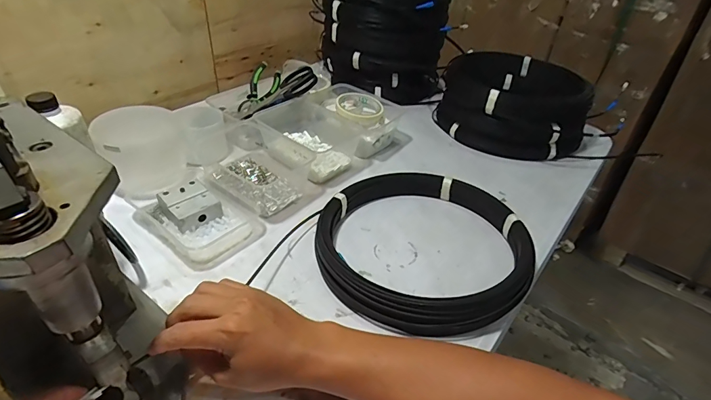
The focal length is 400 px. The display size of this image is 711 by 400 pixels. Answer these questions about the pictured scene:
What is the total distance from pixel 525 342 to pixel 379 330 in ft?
3.354

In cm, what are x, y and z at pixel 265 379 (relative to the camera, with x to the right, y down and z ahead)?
(-7.7, 15.4, 34.4)

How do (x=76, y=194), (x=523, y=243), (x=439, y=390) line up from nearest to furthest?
(x=76, y=194) → (x=439, y=390) → (x=523, y=243)

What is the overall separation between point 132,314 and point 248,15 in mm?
840

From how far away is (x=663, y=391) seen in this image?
1150mm

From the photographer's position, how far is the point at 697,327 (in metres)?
1.303

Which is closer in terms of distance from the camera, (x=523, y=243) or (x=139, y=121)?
(x=523, y=243)

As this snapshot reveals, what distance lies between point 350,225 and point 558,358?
1010 mm

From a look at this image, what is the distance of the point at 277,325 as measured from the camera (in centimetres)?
35.6

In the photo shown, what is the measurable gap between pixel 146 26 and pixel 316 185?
53.7 cm

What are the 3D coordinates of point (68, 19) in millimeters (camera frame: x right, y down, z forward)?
(-523, -329, 732)

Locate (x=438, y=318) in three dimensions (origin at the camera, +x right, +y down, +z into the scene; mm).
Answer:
(89, 126, 430)

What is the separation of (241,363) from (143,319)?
16.0 cm

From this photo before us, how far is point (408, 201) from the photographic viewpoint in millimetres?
648

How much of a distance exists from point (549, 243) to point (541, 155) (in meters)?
0.202

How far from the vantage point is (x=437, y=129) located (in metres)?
0.828

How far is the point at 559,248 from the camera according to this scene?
157.3 cm

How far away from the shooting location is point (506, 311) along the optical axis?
46.3 cm

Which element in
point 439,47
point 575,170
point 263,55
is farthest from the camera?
point 263,55

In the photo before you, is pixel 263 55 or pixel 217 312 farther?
pixel 263 55

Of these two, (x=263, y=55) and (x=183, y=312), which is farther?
(x=263, y=55)

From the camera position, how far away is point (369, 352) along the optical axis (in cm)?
35.4

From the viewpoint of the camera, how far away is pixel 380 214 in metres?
0.610
